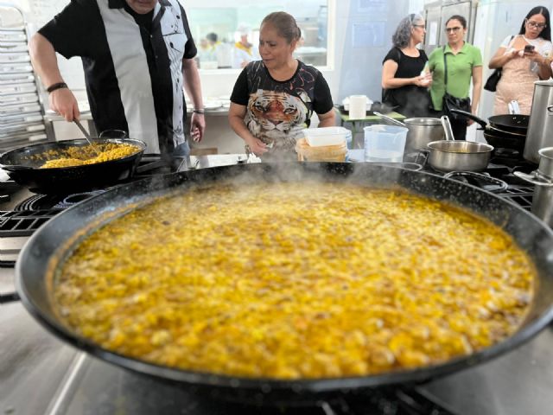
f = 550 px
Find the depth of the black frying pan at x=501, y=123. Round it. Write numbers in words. two hundred seventy-eight centimetres
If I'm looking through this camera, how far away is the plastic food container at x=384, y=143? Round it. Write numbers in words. two hundred sixty-two centimetres
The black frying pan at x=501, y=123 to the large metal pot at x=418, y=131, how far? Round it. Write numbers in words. forty-two centimetres
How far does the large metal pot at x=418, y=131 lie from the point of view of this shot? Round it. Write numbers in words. two hundred seventy-nine centimetres
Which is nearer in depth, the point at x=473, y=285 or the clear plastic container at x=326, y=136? the point at x=473, y=285
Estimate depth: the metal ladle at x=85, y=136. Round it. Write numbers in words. two hundred forty-eight centimetres
